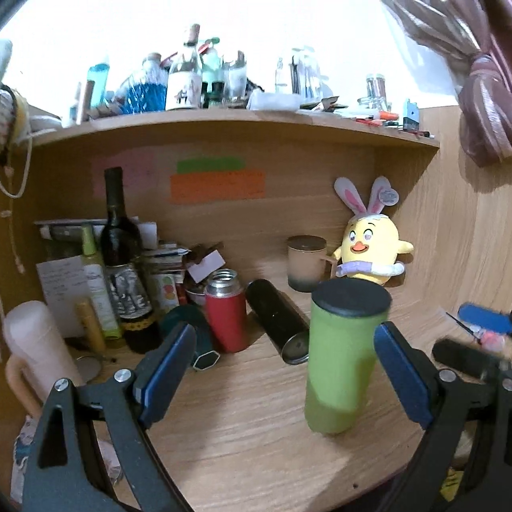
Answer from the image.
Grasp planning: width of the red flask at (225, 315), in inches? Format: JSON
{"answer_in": 2.4}

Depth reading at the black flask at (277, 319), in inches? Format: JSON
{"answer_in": 14.5}

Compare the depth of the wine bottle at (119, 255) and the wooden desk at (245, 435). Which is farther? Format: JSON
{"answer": "wine bottle"}

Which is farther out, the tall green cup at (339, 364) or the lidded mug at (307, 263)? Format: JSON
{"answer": "lidded mug"}

